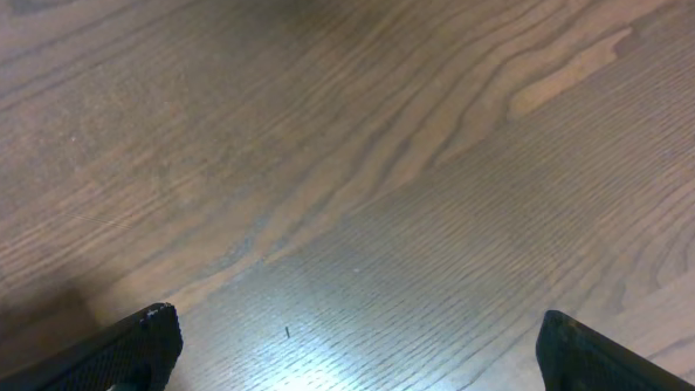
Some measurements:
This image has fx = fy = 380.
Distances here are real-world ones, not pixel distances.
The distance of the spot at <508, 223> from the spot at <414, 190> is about 3.1 inches.
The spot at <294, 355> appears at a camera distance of 11.6 inches.
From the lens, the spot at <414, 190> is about 11.6 inches away.
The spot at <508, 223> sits 11.7 inches from the camera.
